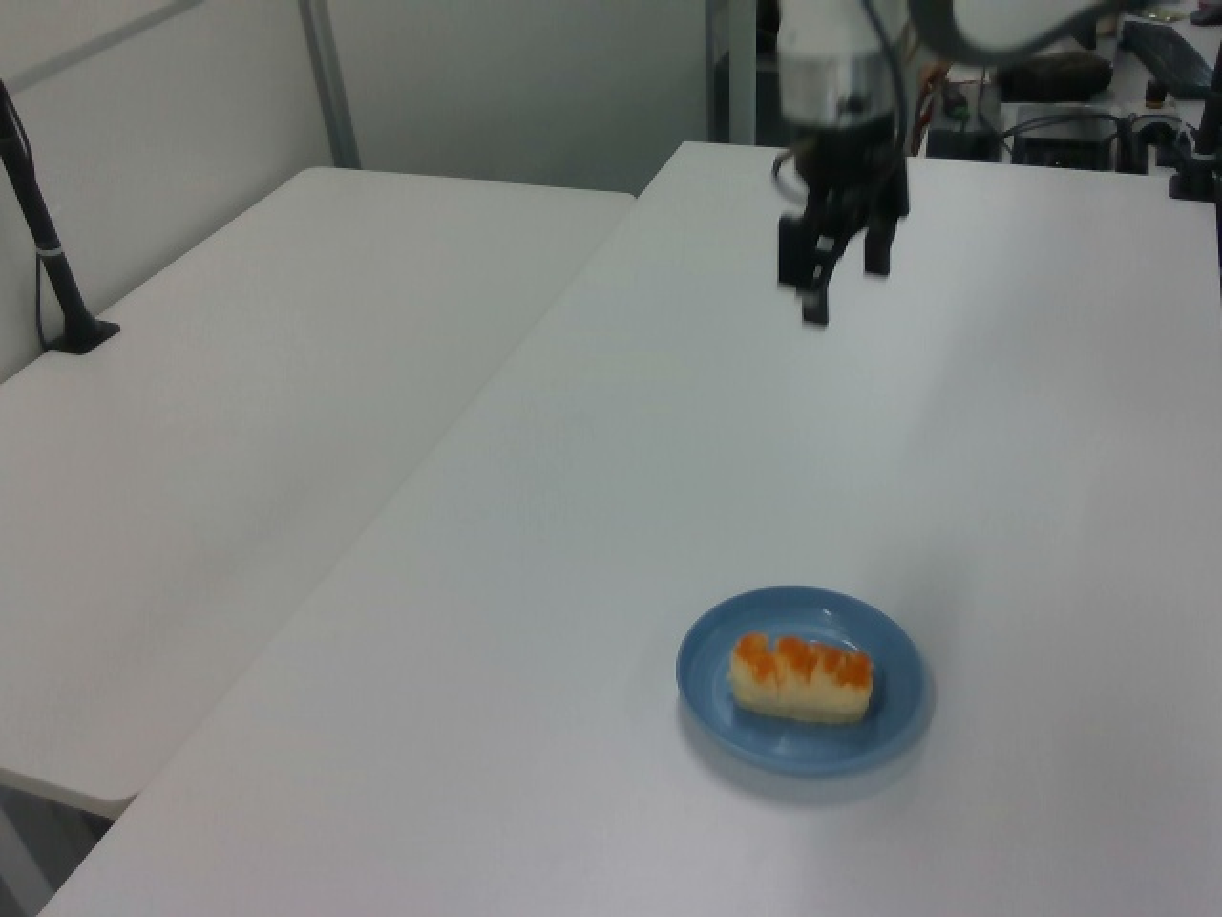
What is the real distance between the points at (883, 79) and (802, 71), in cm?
5.6
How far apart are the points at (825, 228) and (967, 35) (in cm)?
21.0
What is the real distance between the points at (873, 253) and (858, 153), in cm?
14.3
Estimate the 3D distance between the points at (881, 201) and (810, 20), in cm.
17.4
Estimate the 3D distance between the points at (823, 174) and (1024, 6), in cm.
20.4
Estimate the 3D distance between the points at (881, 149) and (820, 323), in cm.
14.4
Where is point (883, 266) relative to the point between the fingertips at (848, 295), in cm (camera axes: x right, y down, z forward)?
3.2, -2.6, 1.5
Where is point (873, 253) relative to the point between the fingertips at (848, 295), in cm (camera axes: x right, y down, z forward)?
2.4, -3.7, 1.4
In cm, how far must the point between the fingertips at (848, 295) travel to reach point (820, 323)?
5.0
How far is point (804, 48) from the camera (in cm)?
81.1
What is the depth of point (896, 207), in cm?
95.6
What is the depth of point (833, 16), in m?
0.79
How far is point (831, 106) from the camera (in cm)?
82.0
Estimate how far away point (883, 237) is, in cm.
95.9
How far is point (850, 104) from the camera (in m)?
0.81
